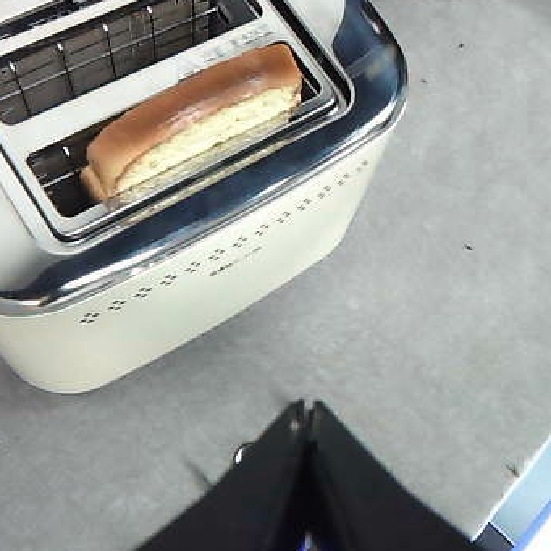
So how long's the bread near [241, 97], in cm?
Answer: around 11.2 cm
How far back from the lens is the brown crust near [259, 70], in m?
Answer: 0.338 m, roughly.
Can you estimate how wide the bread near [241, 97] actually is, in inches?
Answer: Just about 1.4 in.
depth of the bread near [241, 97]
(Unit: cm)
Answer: I'd estimate 33.3 cm.
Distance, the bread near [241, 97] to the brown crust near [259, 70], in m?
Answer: Somewhere around 0.017 m.
